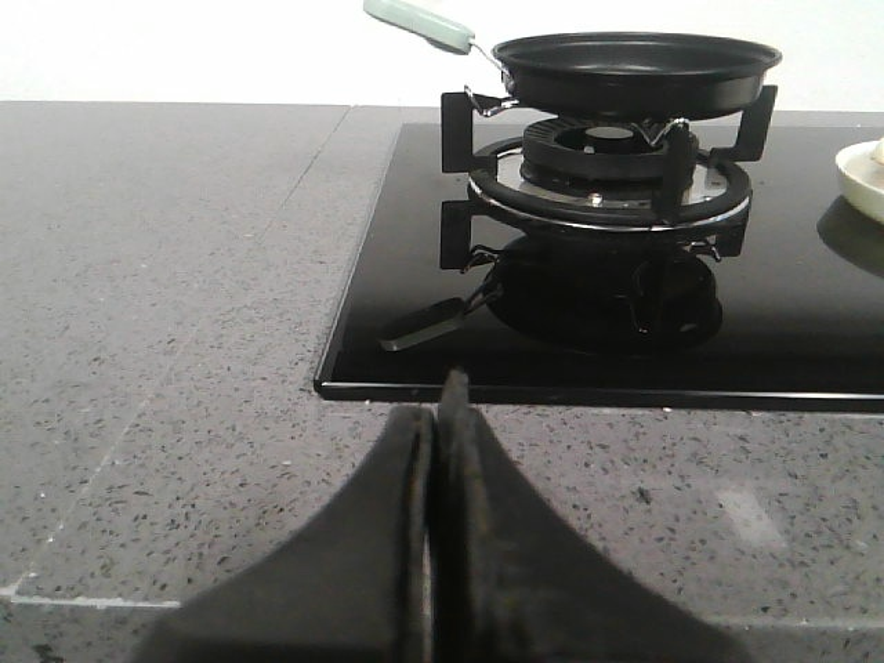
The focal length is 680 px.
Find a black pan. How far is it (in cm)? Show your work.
Location: (723, 75)
Opposite edges: (510, 77), (763, 77)
Size in the image = 763 - 510 = 253 px
True size ≈ 13.5 cm
Distance from the camera = focal length · true size / size in the image = 680 · 13.5 / 253 = 36.3 cm
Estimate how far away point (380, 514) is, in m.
0.081
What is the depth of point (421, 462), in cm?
10.3
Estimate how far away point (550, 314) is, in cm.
29.8
